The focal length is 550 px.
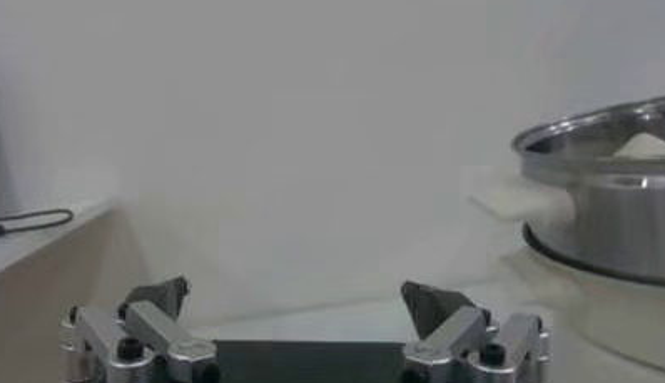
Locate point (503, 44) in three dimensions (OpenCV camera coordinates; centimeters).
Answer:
(21.0, -18.3, 69.5)

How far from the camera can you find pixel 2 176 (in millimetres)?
744

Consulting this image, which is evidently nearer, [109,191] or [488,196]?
[488,196]

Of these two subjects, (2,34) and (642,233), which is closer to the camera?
(642,233)

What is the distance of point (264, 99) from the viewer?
71.6cm

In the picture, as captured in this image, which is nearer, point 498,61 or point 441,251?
point 498,61

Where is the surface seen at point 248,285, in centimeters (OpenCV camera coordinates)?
(-11.9, 12.9, 76.5)

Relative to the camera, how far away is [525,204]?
0.38 metres

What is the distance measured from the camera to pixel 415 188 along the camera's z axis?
73.3 cm

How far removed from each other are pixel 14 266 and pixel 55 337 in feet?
0.40

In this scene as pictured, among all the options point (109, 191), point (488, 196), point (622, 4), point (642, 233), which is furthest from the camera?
point (109, 191)

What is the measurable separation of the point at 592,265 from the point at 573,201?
4.3 cm

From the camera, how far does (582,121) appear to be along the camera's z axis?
0.52 meters

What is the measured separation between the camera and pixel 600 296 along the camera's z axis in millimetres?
375

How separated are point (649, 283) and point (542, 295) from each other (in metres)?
0.08

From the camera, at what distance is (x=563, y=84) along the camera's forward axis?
0.70 meters

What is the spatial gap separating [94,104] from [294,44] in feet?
0.95

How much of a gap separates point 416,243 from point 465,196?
0.287ft

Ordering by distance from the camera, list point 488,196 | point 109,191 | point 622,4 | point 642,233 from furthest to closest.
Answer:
point 109,191, point 622,4, point 488,196, point 642,233

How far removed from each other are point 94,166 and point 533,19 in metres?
0.61

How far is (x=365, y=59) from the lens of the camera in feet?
2.31

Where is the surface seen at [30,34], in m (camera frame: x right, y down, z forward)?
(-0.417, -0.216, 0.706)

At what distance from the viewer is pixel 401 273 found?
756mm
